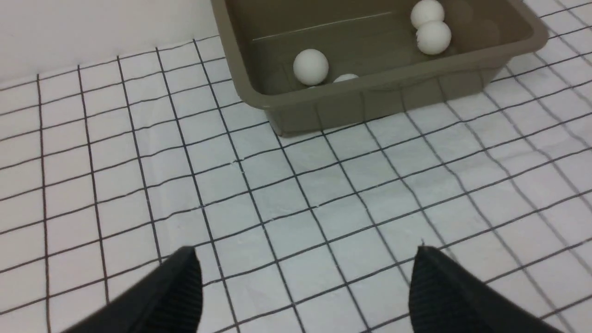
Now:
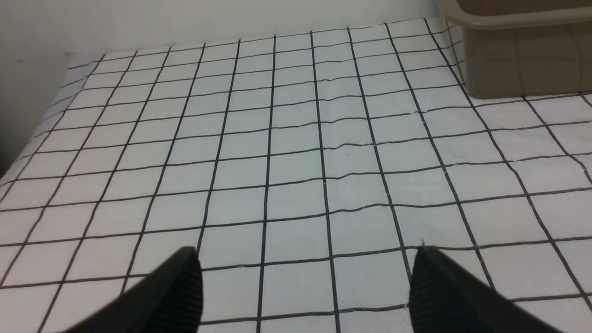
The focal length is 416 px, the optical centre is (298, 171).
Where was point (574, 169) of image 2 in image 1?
[358, 209]
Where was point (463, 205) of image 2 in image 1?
[280, 263]
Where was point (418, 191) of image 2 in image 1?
[244, 255]
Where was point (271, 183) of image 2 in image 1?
[108, 274]
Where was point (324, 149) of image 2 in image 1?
[155, 221]
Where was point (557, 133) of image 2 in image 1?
[347, 169]
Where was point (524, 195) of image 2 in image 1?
[325, 243]
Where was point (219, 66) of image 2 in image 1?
[22, 120]
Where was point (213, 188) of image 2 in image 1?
[50, 294]
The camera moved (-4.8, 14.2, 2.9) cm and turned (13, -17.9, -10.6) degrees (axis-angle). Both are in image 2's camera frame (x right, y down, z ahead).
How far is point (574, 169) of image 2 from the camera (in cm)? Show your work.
In image 1: (358, 209)
Lens distortion: small
With the camera's turn undone = (358, 209) rotated by (-13, 17.9, 10.6) degrees = (490, 343)
Disparity in y = 343 - 169 = 174 px
Pixels from centre = 343 - 171 = 172 px
Depth = (focal length * move down - pixels from centre * move ahead) / disparity = (416 * 14.2 - 172 * 2.9) / 174 = (5907.2 - 498.8) / 174 = 5408.4 / 174 = 31.1 cm
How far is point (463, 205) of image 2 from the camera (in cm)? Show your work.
In image 1: (280, 263)
Lens distortion: small
With the camera's turn undone = (280, 263) rotated by (-13, 17.9, 10.6) degrees = (388, 381)
Disparity in y = 381 - 205 = 176 px
Pixels from centre = 381 - 171 = 210 px
Depth = (focal length * move down - pixels from centre * move ahead) / disparity = (416 * 14.2 - 210 * 2.9) / 176 = (5907.2 - 609) / 176 = 5298.2 / 176 = 30.1 cm
